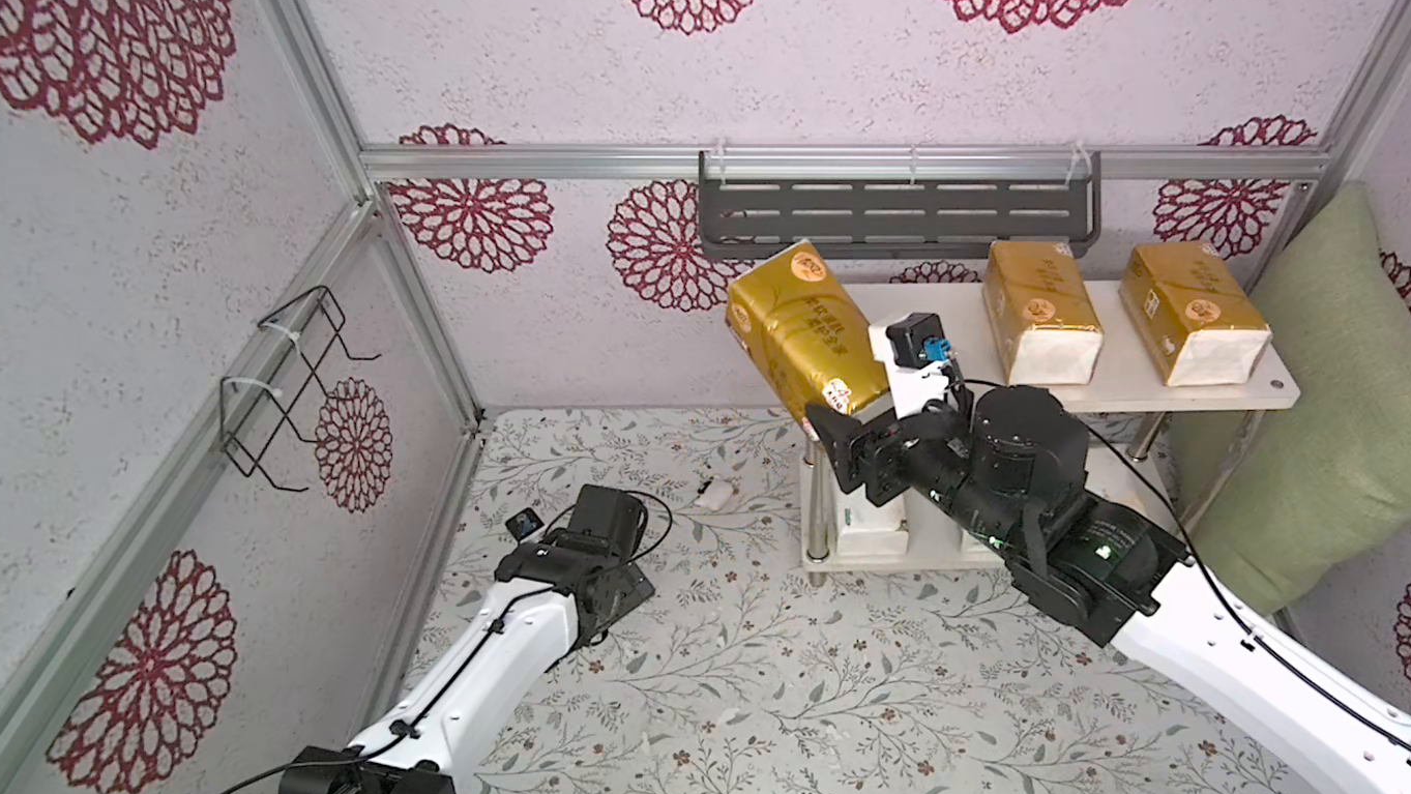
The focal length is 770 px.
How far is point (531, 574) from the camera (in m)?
0.60
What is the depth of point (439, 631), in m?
0.99
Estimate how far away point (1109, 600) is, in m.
0.47
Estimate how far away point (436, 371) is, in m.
1.19
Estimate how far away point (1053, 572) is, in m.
0.49
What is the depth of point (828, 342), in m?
0.61
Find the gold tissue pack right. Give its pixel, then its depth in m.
(1199, 325), 0.722 m
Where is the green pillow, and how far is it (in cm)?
(1382, 424), 74.1 cm
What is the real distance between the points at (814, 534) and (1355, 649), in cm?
67.2
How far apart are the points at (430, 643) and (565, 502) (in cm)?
26.1
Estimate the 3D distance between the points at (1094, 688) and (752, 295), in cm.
65.0
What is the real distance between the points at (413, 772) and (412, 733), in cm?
3.1
